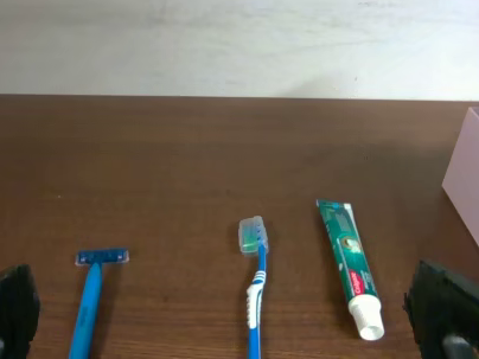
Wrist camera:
Question: State whether the toothpaste tube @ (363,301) appears left or right of the gripper.
Answer: Right.

